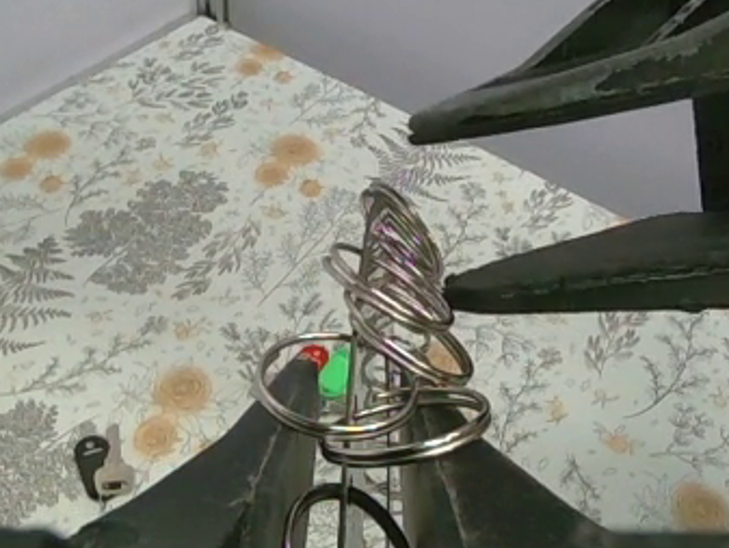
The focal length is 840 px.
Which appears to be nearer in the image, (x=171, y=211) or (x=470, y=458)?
(x=470, y=458)

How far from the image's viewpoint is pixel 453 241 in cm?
70.8

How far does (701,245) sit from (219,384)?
48.9cm

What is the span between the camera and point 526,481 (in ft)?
0.310

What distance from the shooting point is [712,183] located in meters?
0.178

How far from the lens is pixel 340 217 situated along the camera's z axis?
716mm

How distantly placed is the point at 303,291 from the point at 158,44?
0.379 metres

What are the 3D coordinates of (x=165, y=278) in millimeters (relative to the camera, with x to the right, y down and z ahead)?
(-154, 3, 653)

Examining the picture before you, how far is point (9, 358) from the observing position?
0.588 m

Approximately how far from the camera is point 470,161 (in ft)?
2.581

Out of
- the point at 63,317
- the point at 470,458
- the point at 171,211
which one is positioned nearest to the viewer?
the point at 470,458

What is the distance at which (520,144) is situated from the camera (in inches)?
32.00

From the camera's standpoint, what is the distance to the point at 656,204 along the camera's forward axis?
2.546 feet

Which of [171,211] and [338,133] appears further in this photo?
[338,133]

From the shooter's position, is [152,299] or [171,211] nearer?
[152,299]

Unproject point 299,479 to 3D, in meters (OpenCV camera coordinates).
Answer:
(-0.007, 0.024, 0.097)

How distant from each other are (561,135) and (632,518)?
1.246ft

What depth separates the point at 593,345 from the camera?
2.102 feet

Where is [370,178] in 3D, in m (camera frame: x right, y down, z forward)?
(0.006, -0.085, 0.756)

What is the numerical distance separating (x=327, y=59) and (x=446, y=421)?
846 millimetres

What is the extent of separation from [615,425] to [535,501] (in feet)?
1.753

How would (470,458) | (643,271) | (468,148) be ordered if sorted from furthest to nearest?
(468,148)
(643,271)
(470,458)

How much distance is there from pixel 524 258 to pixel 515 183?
2.113 feet
